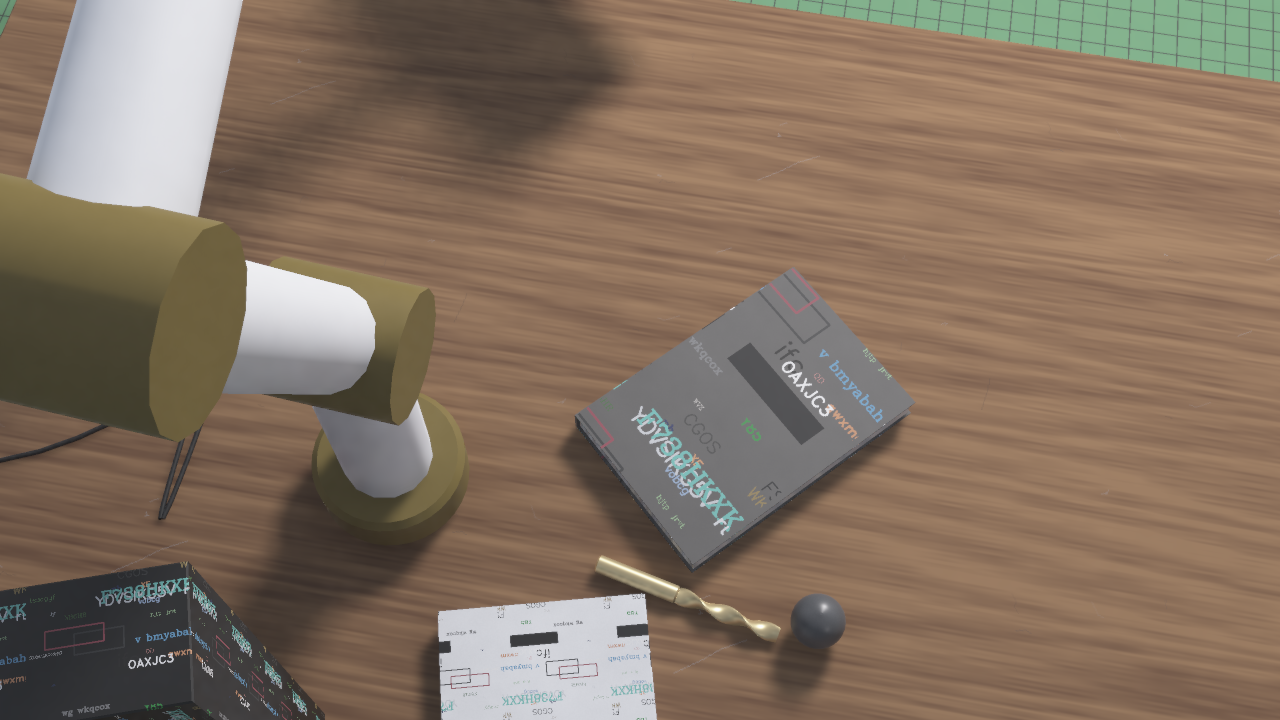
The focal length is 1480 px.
estimated depth of the ball at [818, 621]: 862mm.
the point at [608, 322] range from camera: 978mm.
closer: the point at [898, 91] or the point at [589, 526]: The point at [589, 526].
Euclidean the ball at [818, 621]–the point at [466, 451]: 241mm.
sensor-to-book at [743, 417] distance: 931mm.
range to the point at [809, 128]: 1044mm.
distance camera to the point at [591, 714]: 854mm.
